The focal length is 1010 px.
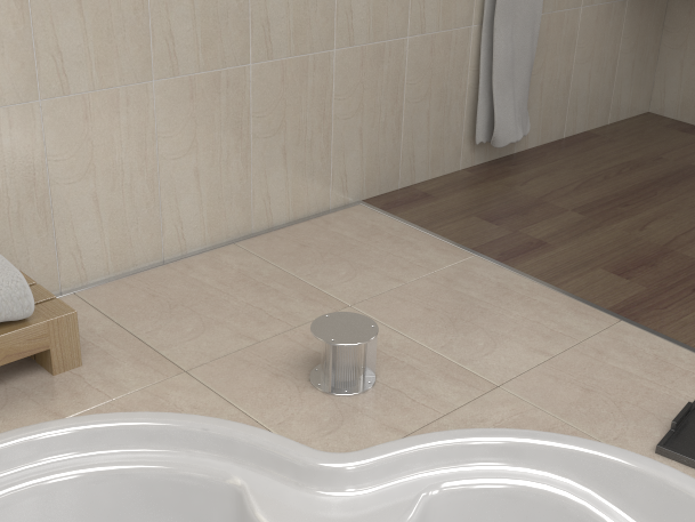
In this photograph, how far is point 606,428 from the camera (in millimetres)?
2130

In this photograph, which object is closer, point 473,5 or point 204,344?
point 204,344

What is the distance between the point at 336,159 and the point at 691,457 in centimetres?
150

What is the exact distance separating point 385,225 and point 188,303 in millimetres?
746

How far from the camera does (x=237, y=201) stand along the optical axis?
9.54ft

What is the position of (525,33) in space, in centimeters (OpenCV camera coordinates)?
(60, -77, 343)

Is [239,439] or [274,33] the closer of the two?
[239,439]

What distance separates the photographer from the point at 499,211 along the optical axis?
322cm

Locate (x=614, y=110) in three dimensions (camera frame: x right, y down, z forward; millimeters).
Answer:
(1093, -617, 4105)

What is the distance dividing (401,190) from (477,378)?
1175 millimetres

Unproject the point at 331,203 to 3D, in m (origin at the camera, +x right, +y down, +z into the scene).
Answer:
(-0.05, -0.18, 3.17)

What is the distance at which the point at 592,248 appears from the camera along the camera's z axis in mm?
2983

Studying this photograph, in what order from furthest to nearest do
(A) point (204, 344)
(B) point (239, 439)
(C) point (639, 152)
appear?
(C) point (639, 152) > (A) point (204, 344) > (B) point (239, 439)

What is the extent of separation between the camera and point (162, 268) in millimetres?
2763

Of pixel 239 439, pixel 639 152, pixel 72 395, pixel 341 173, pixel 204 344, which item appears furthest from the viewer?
pixel 639 152

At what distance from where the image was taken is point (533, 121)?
12.3 ft

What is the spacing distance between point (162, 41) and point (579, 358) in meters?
1.29

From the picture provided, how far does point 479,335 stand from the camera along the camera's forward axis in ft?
8.16

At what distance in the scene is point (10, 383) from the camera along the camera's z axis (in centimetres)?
223

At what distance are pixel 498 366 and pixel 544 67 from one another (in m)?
1.68

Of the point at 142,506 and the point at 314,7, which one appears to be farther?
the point at 314,7

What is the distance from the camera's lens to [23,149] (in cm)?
241

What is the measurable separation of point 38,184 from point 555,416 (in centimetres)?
133
